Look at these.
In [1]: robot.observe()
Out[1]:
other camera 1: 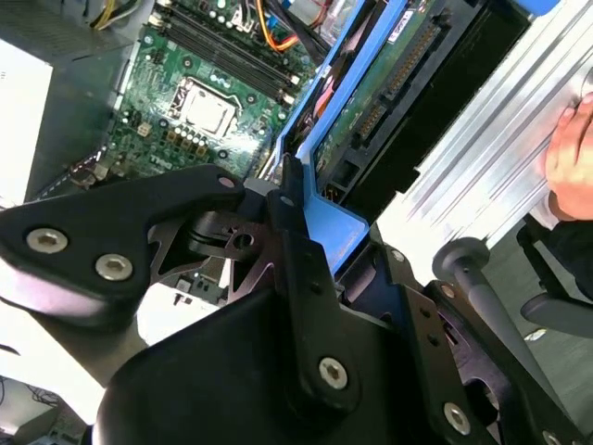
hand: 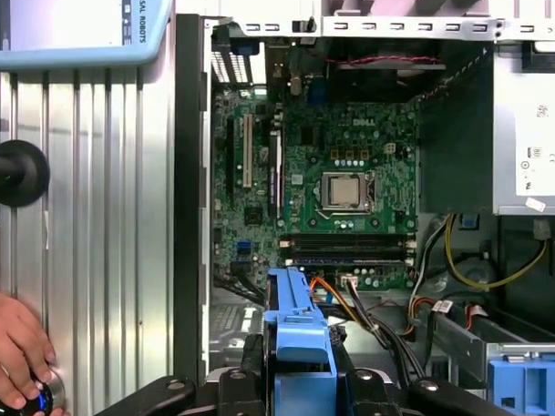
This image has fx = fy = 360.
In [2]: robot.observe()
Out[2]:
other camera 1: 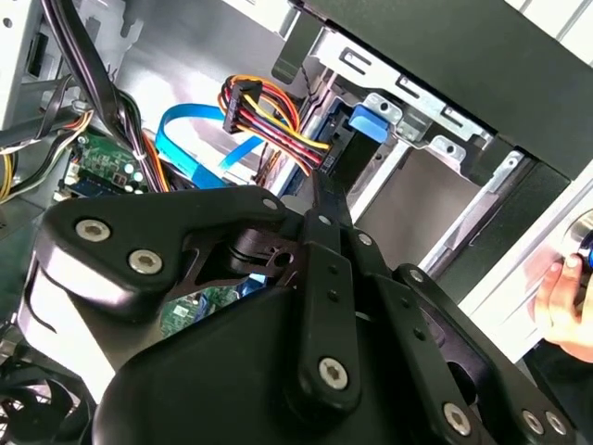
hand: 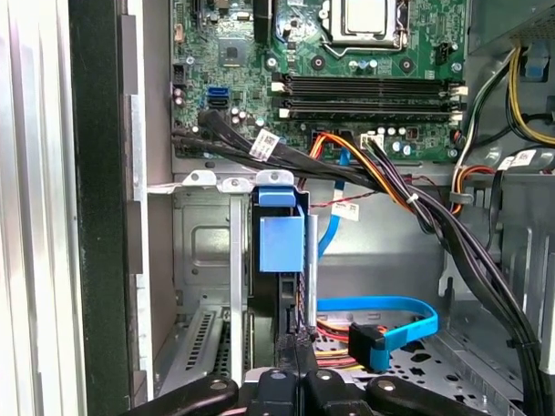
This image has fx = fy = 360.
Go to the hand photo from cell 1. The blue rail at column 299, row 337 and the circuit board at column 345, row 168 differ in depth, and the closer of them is the blue rail.
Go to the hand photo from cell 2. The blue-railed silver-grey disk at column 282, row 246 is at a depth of 168 mm.
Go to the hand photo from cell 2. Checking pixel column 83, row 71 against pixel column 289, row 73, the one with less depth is pixel column 83, row 71.
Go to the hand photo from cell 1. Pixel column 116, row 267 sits 448 mm from the camera.
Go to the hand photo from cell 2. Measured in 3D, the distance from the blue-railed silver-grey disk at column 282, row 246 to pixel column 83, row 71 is 110 mm.
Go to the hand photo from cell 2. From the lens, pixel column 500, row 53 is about 307 mm away.
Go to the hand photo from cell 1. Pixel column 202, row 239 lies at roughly 282 mm from the camera.
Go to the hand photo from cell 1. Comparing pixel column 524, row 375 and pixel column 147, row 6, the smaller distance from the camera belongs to pixel column 524, row 375.
